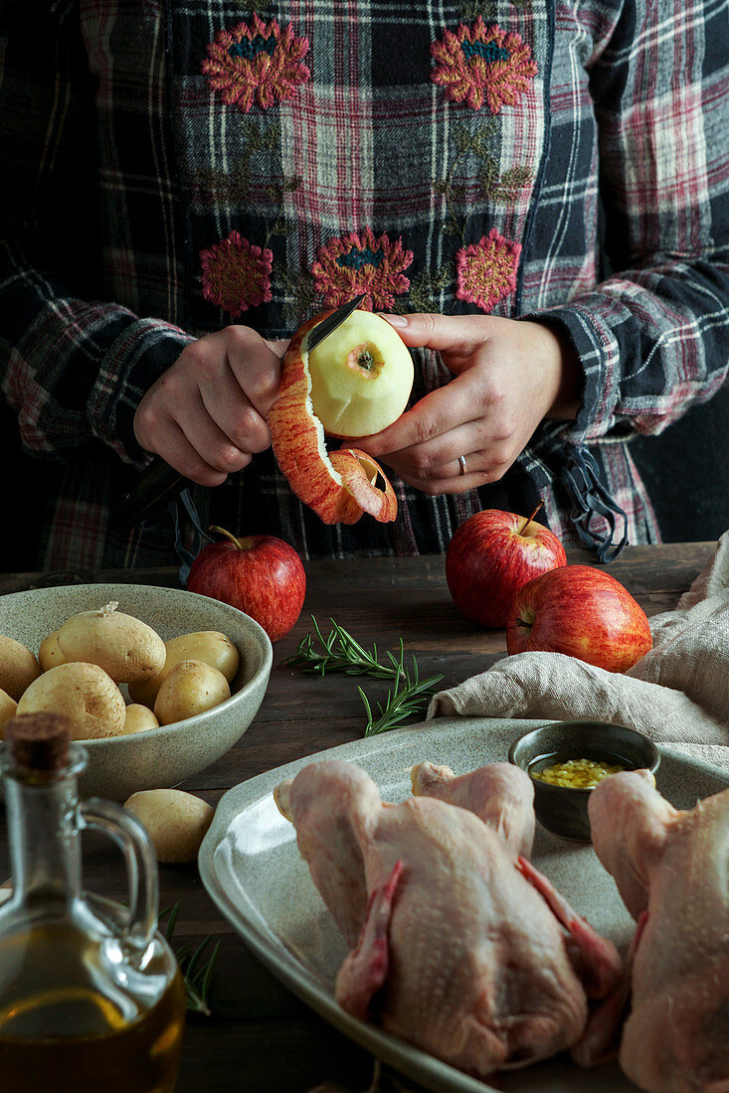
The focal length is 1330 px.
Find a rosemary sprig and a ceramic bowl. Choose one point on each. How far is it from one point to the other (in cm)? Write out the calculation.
Rosemary sprig: pixel (367, 665), depth ≈ 84.8 cm
Ceramic bowl: pixel (577, 745), depth ≈ 69.8 cm
Difference in the image plane ≈ 11.4 cm
Depth difference = 84.8 − 69.8 = 15.0 cm
Distance = √(difference in the image plane² + depth difference²) = √(11.4² + 15.0²) = 18.8 cm
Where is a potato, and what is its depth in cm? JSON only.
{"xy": [191, 651], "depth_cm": 75.2}
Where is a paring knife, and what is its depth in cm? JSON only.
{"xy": [172, 479], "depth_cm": 92.9}
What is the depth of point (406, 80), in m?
1.023
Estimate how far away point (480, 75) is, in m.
1.030
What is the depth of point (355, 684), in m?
0.838
